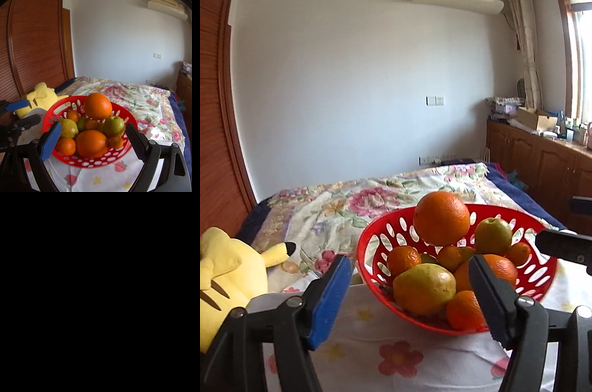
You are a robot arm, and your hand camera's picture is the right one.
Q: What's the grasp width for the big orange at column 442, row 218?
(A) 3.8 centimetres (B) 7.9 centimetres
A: B
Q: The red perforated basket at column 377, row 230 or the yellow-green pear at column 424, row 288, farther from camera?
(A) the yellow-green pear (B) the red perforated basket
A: B
